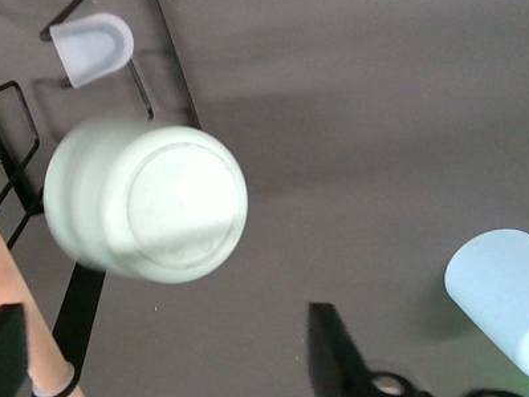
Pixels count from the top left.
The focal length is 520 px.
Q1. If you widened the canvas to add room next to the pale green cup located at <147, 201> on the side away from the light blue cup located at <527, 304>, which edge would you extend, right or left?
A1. left

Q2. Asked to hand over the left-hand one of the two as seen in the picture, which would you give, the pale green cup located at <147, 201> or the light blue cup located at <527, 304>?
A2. the pale green cup

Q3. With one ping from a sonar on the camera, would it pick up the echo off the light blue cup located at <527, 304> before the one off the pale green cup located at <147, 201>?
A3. no

